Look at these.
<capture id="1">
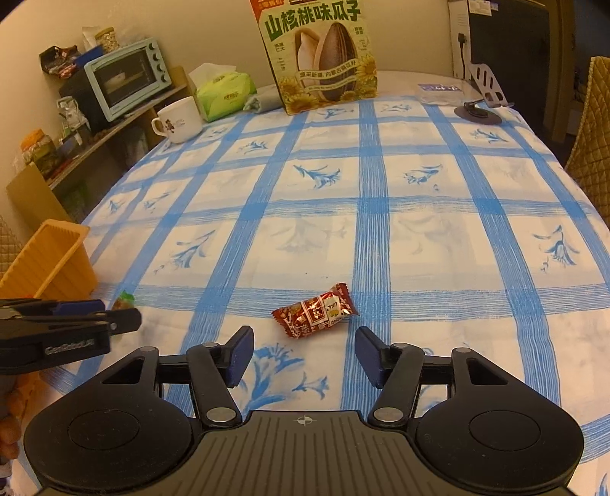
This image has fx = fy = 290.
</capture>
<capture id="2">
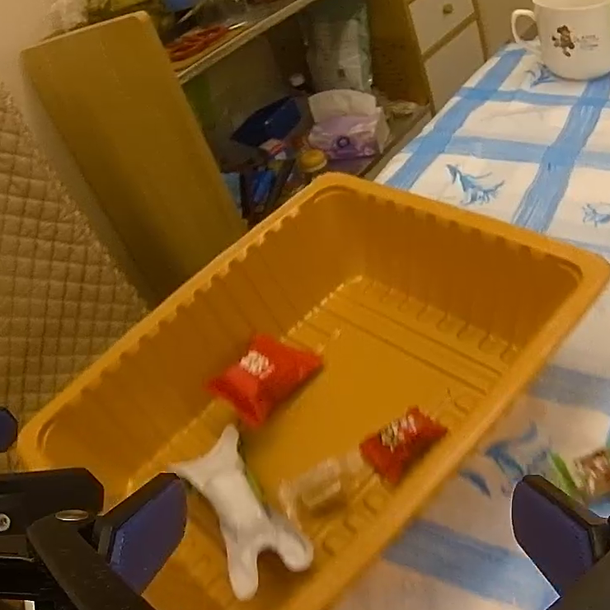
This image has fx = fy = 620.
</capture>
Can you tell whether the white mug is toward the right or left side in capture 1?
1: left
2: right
1

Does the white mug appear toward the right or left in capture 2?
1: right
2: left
1

